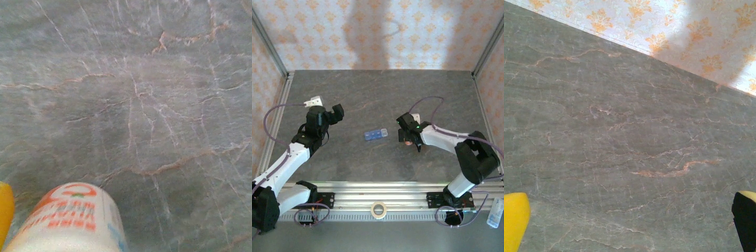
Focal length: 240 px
<question>I'd like the distance from the camera to the bottle located at x=67, y=221. (in cm) Number only.</question>
<answer>7</answer>
<question>Am I to the right of the bottle located at x=67, y=221, meaning I should slide left? Yes or no?</question>
<answer>Yes</answer>
